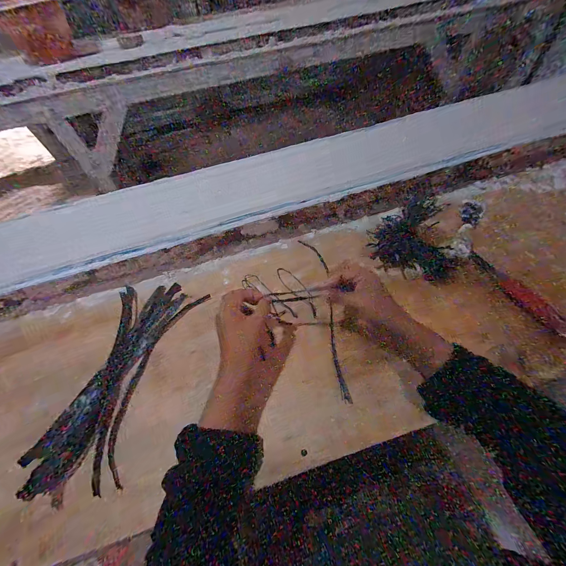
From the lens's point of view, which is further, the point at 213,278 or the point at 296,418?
the point at 213,278

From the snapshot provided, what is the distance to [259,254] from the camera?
1.722ft

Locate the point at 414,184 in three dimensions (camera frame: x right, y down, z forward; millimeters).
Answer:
(226, -170, 469)

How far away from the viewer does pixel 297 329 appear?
444 mm

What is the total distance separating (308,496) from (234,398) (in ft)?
0.483

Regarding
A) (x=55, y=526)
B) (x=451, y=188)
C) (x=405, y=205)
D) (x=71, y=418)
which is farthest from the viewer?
(x=405, y=205)

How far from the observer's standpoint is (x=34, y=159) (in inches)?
82.27

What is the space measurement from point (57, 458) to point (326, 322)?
0.407m

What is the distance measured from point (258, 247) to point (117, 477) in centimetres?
39.6

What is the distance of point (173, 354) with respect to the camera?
0.429 m

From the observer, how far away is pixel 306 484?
1.098 ft

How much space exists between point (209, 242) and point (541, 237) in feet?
1.605

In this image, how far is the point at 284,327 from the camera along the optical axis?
17.62 inches

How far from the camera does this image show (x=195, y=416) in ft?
1.184

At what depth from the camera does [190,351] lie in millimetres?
432

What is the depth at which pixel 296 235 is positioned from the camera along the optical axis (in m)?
0.536

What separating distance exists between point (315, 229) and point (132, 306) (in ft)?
1.180

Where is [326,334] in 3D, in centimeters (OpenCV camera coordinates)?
(6.9, 8.2, 43.3)

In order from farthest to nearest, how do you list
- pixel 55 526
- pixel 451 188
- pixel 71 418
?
pixel 451 188 → pixel 71 418 → pixel 55 526

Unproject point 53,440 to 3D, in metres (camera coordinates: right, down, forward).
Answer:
(-0.304, 0.208, 0.361)

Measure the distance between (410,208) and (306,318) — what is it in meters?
0.268

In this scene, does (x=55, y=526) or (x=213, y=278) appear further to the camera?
(x=213, y=278)
